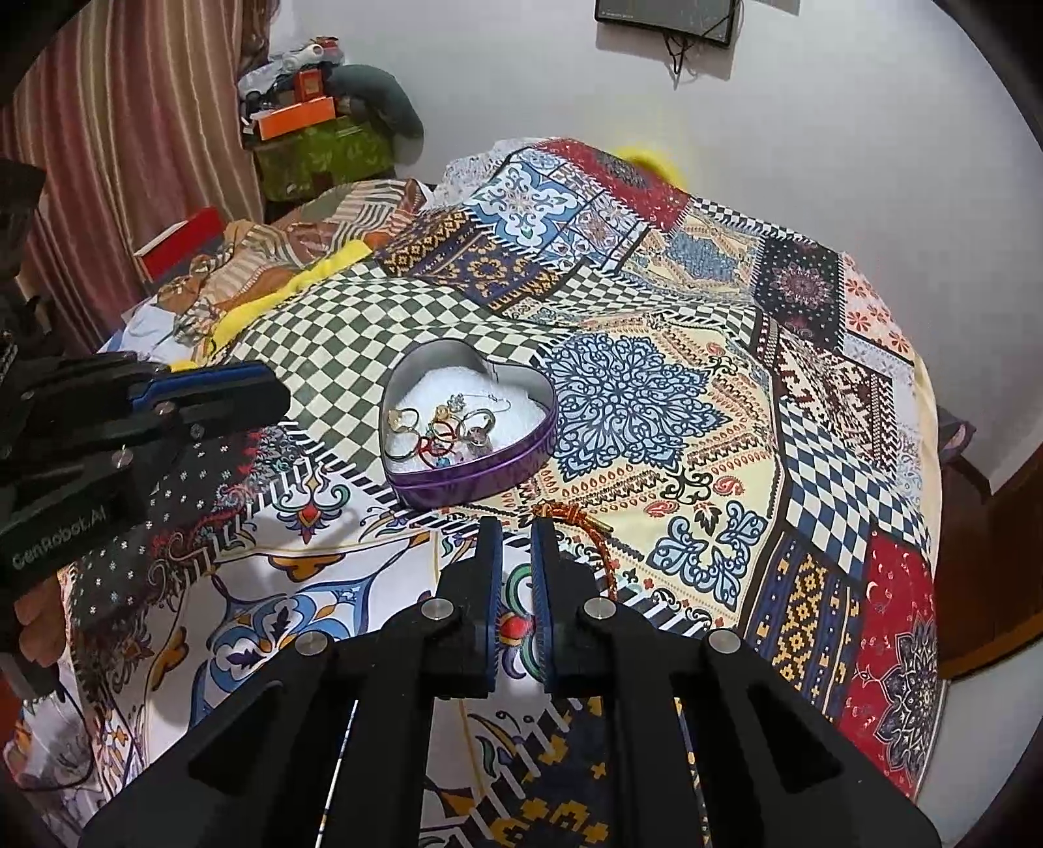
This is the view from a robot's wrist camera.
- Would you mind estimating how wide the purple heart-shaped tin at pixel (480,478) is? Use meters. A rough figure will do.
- around 0.10 m
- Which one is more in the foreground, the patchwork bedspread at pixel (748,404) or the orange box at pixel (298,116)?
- the patchwork bedspread
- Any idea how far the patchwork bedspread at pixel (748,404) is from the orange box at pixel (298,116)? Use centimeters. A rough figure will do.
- around 153 cm
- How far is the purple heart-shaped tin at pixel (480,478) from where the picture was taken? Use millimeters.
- around 203 mm
